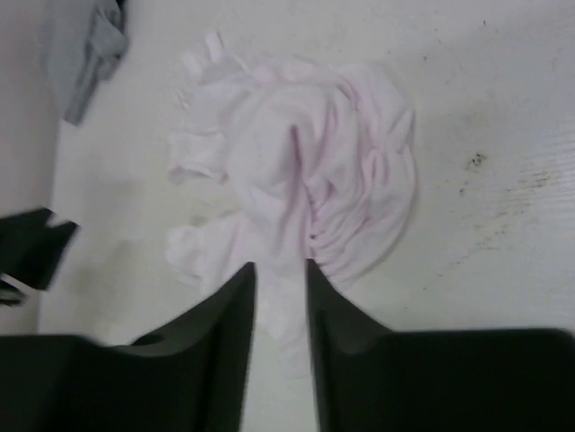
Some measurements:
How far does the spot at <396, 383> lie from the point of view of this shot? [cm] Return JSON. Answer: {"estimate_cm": 3.1}
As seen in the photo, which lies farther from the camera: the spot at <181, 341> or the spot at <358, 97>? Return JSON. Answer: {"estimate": "spot at <358, 97>"}
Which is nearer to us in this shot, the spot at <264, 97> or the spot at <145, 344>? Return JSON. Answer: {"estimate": "spot at <145, 344>"}
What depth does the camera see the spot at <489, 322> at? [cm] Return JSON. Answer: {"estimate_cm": 18.5}
